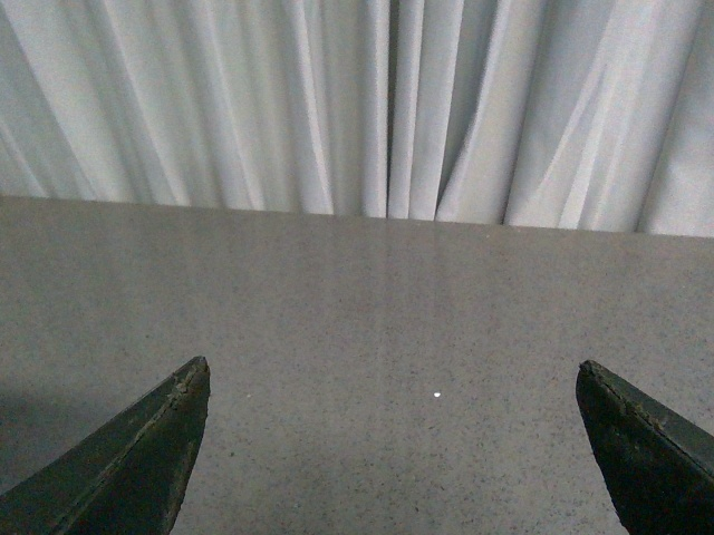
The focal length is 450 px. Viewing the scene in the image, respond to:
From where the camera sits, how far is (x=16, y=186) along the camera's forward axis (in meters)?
0.814

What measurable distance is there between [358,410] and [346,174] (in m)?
0.409

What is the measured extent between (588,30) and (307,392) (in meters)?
0.480

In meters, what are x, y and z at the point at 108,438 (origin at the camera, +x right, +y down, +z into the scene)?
(-0.040, 0.027, 0.071)

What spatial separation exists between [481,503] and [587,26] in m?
0.486

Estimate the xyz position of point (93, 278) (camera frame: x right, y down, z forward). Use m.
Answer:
(-0.348, 0.007, 0.580)

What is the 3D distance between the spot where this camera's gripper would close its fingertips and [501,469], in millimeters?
284

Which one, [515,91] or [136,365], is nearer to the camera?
[136,365]

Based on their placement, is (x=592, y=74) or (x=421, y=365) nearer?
(x=421, y=365)

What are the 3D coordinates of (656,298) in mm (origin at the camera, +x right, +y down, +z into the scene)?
(343, 29, 505)

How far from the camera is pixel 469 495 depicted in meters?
0.318

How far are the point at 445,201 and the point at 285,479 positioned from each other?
45.9 centimetres

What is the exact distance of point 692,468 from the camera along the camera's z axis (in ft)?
0.224

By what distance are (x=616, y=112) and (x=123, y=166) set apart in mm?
762

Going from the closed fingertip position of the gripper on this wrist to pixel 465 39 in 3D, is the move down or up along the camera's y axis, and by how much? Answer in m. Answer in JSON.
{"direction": "up", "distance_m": 0.301}

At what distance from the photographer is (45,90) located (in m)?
0.670

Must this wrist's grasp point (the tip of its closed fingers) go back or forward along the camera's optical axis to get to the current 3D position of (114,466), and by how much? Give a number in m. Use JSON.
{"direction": "back", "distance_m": 0.034}

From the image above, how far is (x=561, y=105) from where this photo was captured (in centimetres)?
53.1

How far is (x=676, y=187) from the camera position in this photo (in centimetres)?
57.7

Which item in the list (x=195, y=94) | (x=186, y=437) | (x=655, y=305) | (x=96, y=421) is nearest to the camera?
(x=186, y=437)

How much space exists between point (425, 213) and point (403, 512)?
46.0 centimetres

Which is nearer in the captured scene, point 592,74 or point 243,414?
point 243,414

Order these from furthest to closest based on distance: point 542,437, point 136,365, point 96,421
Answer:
point 136,365
point 96,421
point 542,437

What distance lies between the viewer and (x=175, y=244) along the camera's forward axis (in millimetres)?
656

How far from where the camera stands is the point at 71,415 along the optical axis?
39.4cm

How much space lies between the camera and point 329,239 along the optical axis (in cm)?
66.2

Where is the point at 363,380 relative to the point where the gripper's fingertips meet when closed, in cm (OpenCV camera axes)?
(-0.2, 7.9, 31.8)
